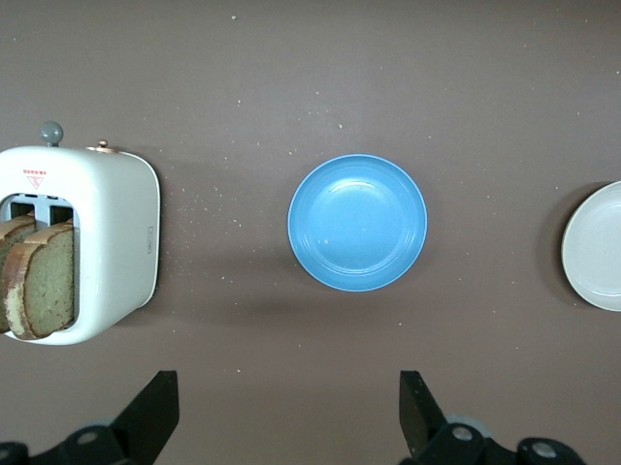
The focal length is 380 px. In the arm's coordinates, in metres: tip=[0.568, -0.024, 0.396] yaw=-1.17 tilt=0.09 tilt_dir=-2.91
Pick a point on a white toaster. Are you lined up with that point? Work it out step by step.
White toaster: pixel (102, 186)
Where the gripper would land: (311, 230)
Offset right in the picture ≈ -0.223 m
Offset up in the picture ≈ 0.075 m
Picture right, in the arm's axes = (cos(yaw), sin(yaw)) = (cos(-1.17), sin(-1.17)) = (0.390, -0.921)
Picture up, in the arm's axes = (-sin(yaw), cos(yaw)) = (0.921, 0.390)
Move = offset right × picture right + offset up × picture up = -0.223 × (0.390, -0.921) + 0.075 × (0.921, 0.390) = (-0.018, 0.235) m
Goal = tip + move = (0.568, -0.024) + (-0.018, 0.235) = (0.550, 0.211) m
Distance to move = √((-0.018)² + 0.235²) = 0.236 m
Lined up (within 0.02 m)? 0.236 ≥ 0.02, so no
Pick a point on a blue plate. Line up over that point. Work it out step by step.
Blue plate: pixel (356, 210)
Where the gripper would land: (311, 230)
Offset right in the picture ≈ 0.067 m
Offset up in the picture ≈ 0.027 m
Picture right, in the arm's axes = (cos(yaw), sin(yaw)) = (cos(-1.17), sin(-1.17)) = (0.390, -0.921)
Picture up, in the arm's axes = (-sin(yaw), cos(yaw)) = (0.921, 0.390)
Move = offset right × picture right + offset up × picture up = 0.067 × (0.390, -0.921) + 0.027 × (0.921, 0.390) = (0.051, -0.051) m
Goal = tip + move = (0.568, -0.024) + (0.051, -0.051) = (0.619, -0.075) m
Distance to move = √(0.051² + (-0.051)²) = 0.072 m
Lined up to begin with (within 0.02 m)? 0.072 ≥ 0.02, so no
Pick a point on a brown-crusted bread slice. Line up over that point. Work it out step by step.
Brown-crusted bread slice: pixel (37, 273)
Where the gripper would land: (311, 230)
Offset right in the picture ≈ -0.254 m
Offset up in the picture ≈ -0.003 m
Picture right, in the arm's axes = (cos(yaw), sin(yaw)) = (cos(-1.17), sin(-1.17)) = (0.390, -0.921)
Picture up, in the arm's axes = (-sin(yaw), cos(yaw)) = (0.921, 0.390)
Move = offset right × picture right + offset up × picture up = -0.254 × (0.390, -0.921) + (-0.003) × (0.921, 0.390) = (-0.102, 0.233) m
Goal = tip + move = (0.568, -0.024) + (-0.102, 0.233) = (0.466, 0.209) m
Distance to move = √((-0.102)² + 0.233²) = 0.254 m
Lined up to begin with (within 0.02 m)? 0.254 ≥ 0.02, so no
